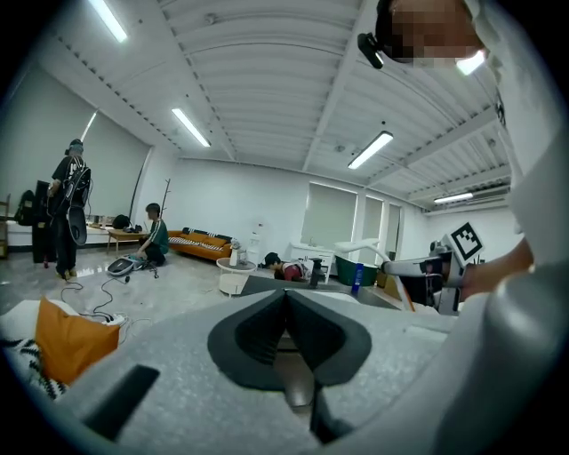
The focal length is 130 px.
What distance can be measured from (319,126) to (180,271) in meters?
3.477

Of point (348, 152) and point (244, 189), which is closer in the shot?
point (348, 152)

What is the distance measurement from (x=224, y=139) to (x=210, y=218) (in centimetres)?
209.4

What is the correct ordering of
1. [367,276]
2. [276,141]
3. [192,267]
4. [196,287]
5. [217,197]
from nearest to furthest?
1. [196,287]
2. [192,267]
3. [276,141]
4. [367,276]
5. [217,197]

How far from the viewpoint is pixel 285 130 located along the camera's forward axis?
224.8 centimetres

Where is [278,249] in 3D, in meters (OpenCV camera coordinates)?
(-0.155, 0.655, 3.507)

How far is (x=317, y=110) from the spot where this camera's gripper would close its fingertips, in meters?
2.422

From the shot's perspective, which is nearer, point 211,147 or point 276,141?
point 276,141

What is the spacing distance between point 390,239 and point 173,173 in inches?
293.94

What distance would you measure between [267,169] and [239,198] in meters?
1.134

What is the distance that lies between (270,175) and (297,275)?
284.7 cm

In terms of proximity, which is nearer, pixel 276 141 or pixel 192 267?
pixel 192 267

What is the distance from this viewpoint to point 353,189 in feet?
12.443

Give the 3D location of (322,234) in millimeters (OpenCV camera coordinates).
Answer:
(1062, 272, 3703)

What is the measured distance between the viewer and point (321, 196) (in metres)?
3.736

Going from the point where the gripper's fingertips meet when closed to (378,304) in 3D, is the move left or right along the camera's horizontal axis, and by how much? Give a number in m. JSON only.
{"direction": "right", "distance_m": 0.516}

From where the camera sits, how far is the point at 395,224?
12.897 ft

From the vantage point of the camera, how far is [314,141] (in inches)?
87.42

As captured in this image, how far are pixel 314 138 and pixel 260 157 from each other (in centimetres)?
178.7

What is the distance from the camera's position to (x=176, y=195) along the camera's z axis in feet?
11.140

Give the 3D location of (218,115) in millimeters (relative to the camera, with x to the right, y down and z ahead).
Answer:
(-1226, -2030, 1928)

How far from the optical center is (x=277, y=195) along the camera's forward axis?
3609 millimetres

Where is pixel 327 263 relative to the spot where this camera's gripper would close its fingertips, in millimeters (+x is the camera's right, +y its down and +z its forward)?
(1021, 882, 2958)

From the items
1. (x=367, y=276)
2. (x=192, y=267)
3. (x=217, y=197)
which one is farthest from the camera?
(x=217, y=197)

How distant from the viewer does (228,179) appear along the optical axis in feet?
11.664

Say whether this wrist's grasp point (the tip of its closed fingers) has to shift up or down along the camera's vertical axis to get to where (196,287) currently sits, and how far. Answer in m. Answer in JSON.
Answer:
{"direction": "down", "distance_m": 0.915}

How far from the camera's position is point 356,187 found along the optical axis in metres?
3.801
